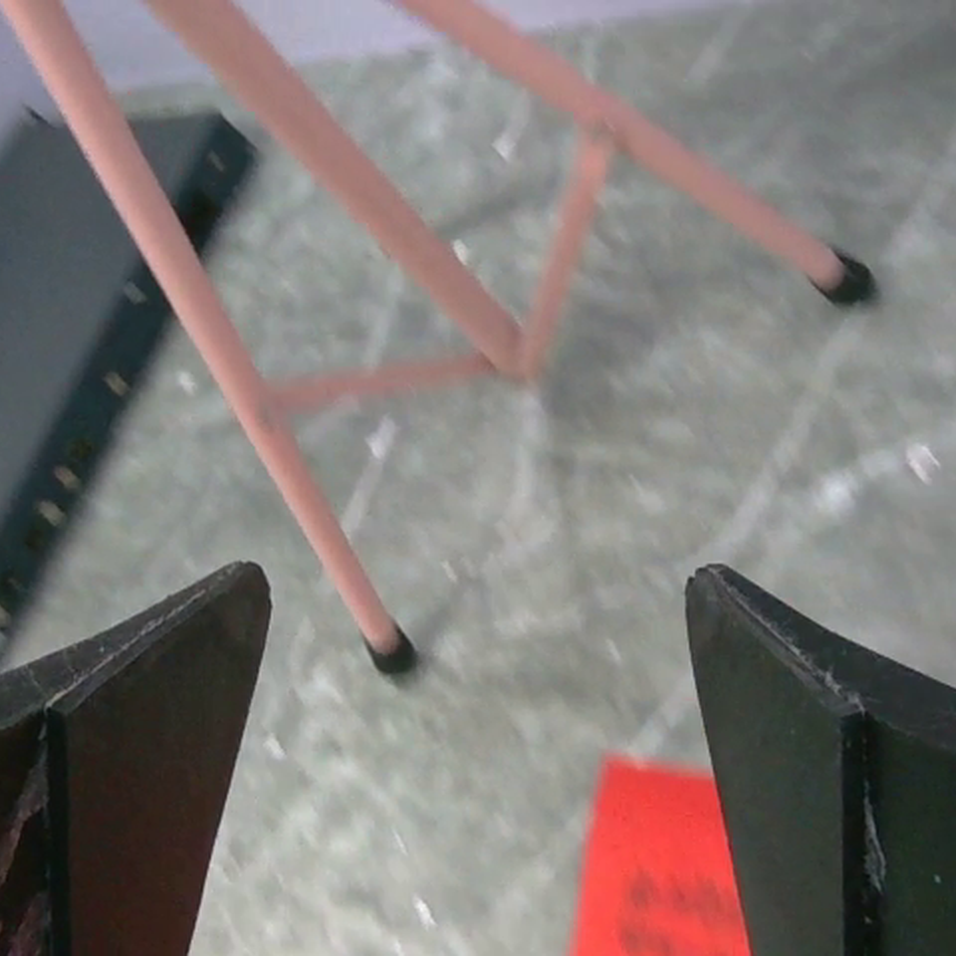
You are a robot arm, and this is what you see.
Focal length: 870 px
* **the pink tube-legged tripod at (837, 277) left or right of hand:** right
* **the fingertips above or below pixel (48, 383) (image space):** below
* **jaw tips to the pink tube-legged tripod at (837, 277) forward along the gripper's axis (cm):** 20.8
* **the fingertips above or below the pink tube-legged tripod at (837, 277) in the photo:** below
